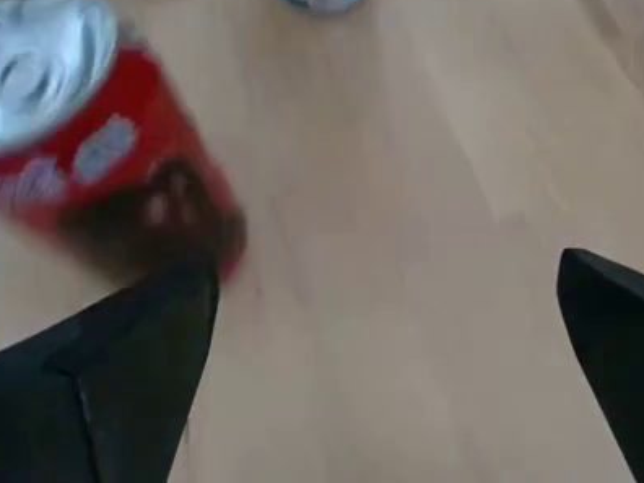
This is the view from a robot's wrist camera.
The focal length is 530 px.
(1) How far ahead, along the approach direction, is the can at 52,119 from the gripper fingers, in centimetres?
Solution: 2.9 centimetres
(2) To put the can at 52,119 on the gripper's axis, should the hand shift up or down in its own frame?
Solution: up
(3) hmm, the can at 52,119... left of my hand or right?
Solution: left
